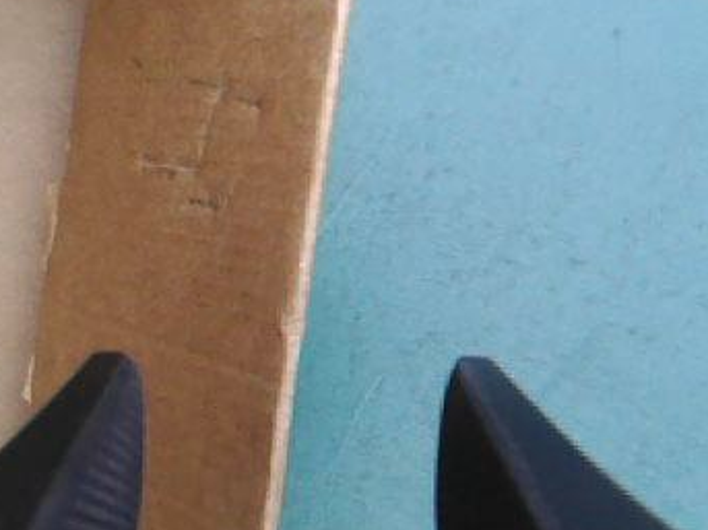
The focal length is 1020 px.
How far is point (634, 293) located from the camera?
30.9cm

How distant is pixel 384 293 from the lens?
300 millimetres

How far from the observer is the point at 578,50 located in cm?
30.2

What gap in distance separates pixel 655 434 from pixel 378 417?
0.267ft

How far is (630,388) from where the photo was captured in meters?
0.311

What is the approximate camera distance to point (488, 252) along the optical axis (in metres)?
0.303

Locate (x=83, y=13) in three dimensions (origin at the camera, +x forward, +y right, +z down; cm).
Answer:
(28.0, -7.7, -7.1)

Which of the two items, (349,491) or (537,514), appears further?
(349,491)

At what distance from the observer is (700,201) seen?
1.017 feet

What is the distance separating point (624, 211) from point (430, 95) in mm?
67

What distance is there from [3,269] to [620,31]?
19.2 centimetres

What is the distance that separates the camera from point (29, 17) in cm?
27.9

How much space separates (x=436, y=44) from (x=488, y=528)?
21.4cm

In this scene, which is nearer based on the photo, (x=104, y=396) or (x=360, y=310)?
(x=104, y=396)

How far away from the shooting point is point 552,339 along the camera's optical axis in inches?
12.10

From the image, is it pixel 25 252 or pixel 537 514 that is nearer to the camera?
pixel 537 514

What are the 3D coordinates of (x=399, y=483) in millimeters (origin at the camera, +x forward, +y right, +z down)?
(304, 13, 62)

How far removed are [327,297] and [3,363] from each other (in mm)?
93

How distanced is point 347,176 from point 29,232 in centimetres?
9.2

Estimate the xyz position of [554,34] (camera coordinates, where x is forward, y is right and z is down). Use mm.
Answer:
(300, 59, -68)

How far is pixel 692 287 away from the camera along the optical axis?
1.022 feet
